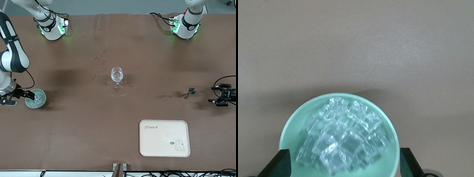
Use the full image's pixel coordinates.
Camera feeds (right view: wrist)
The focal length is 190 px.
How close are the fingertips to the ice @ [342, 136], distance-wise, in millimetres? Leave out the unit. 66
